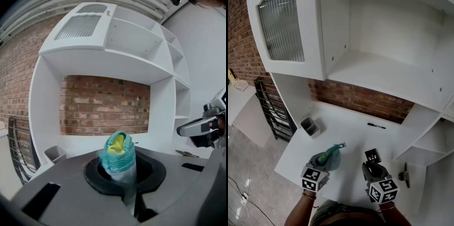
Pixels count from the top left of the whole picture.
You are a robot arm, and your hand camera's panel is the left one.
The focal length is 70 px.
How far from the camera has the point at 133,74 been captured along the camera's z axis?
381mm

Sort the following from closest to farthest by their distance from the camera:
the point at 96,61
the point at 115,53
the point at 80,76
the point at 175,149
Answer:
the point at 115,53
the point at 96,61
the point at 175,149
the point at 80,76

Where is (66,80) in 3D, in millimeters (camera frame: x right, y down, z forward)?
(-383, -260, 457)

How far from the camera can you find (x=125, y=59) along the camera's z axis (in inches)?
9.70

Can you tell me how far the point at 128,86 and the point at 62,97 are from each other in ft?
1.841

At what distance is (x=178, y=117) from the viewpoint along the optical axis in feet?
0.983

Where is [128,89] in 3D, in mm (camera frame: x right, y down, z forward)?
(131, -205, 558)

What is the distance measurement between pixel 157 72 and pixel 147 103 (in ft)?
1.131

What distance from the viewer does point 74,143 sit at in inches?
16.82

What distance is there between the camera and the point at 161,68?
0.254m

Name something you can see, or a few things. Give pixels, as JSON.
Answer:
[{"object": "pouch", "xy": [118, 153]}]

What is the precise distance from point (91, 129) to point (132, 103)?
0.412 metres

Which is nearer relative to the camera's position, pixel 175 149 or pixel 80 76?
pixel 175 149

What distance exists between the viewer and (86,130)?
0.521m

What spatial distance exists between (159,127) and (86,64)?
59.6cm

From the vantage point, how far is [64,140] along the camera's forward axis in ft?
1.358

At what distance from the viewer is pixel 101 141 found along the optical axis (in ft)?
1.512

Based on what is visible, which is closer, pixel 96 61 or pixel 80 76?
pixel 96 61
